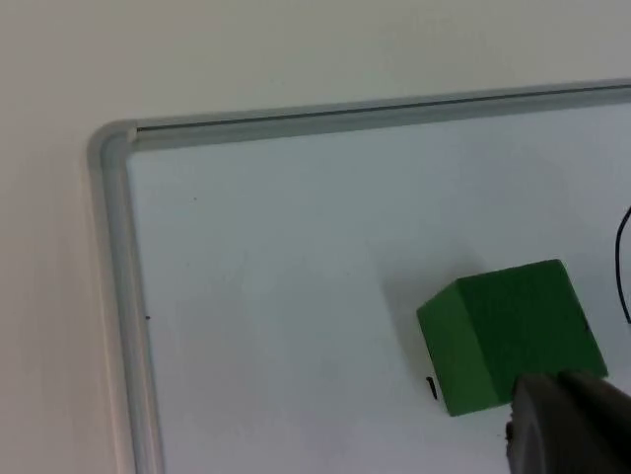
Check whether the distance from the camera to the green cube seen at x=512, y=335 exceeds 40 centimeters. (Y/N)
N

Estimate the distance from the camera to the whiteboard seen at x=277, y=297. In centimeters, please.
28.6

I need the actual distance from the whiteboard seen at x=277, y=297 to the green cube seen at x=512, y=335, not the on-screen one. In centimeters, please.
10.8

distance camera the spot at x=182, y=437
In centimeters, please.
25.6

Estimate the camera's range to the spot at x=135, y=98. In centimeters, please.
31.4

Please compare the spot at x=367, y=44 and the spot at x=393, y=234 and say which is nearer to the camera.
spot at x=393, y=234

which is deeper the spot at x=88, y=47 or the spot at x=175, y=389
spot at x=88, y=47

